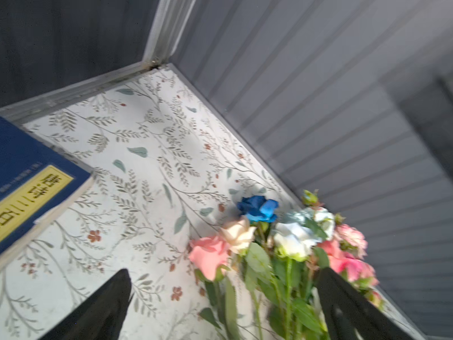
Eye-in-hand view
end effector to the pink rose at (x=209, y=248) axial: 5.2 inches.
remaining TCP advance to the book: 4.6 inches.
TCP lateral offset to the pink rose at (x=209, y=248): Left 0.7 inches.
lateral correction for the book: Left.
